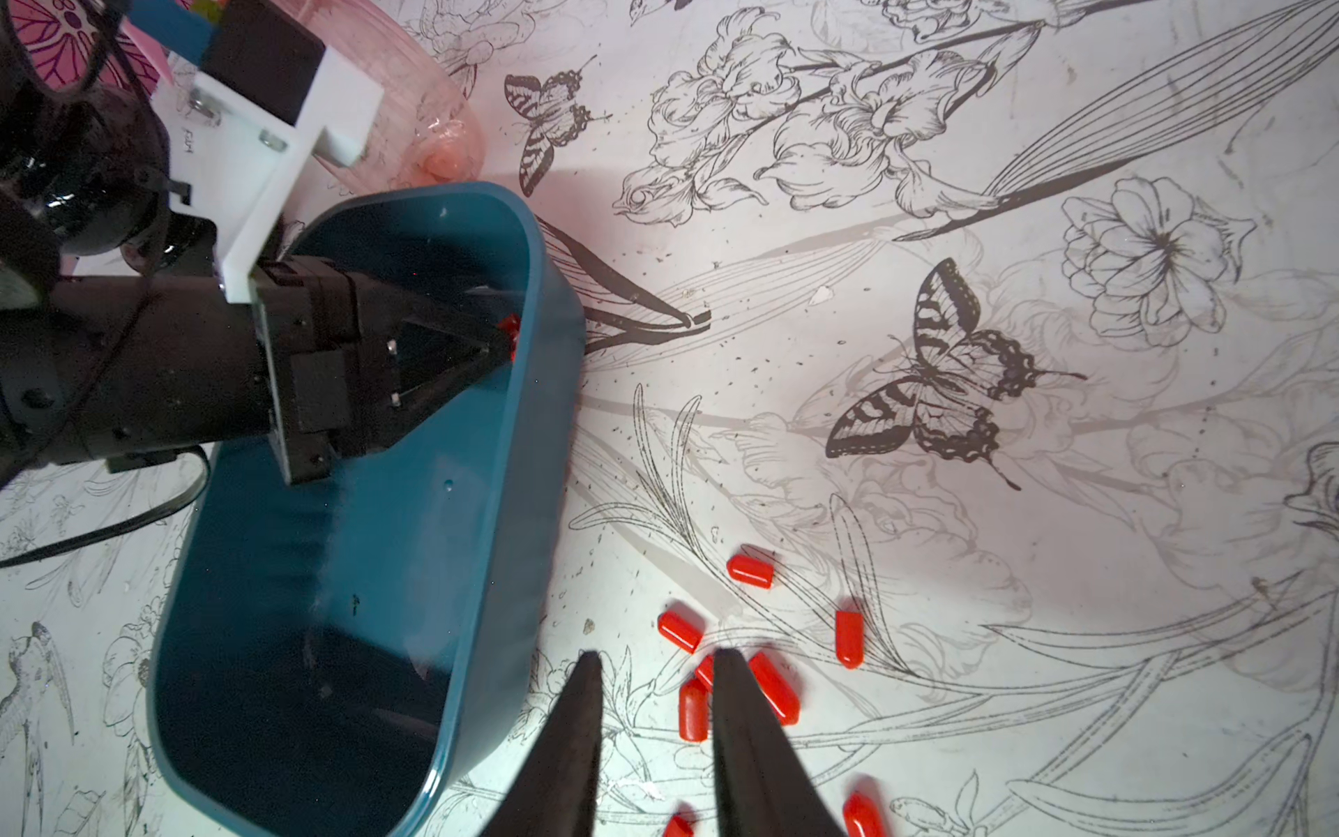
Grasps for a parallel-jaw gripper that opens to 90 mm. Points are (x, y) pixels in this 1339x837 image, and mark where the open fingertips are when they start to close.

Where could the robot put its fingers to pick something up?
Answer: [[653, 664], [701, 588]]

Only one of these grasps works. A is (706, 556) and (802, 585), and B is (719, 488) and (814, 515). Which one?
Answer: A

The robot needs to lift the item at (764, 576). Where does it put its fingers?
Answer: [[743, 612], [760, 529]]

